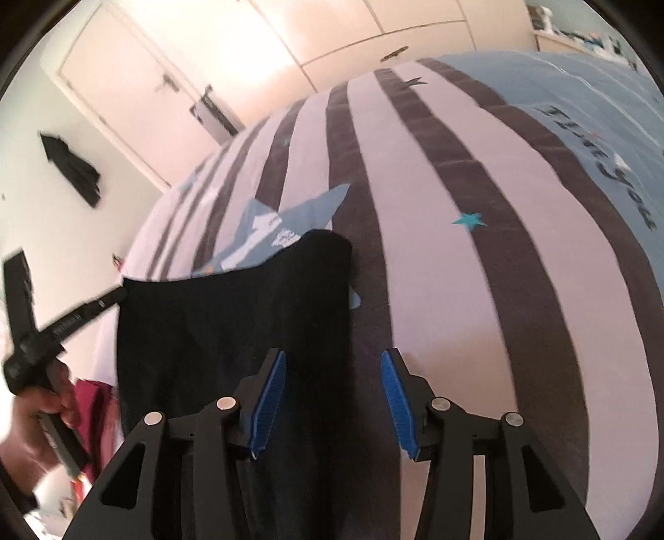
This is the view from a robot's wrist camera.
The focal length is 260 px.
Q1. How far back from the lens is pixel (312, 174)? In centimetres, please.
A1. 26cm

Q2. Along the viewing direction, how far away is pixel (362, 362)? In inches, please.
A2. 6in

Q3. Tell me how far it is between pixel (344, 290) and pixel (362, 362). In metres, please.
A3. 0.05m

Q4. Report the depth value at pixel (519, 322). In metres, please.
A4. 0.11m

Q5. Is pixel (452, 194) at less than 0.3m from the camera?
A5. Yes

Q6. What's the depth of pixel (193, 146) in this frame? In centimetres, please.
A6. 147cm

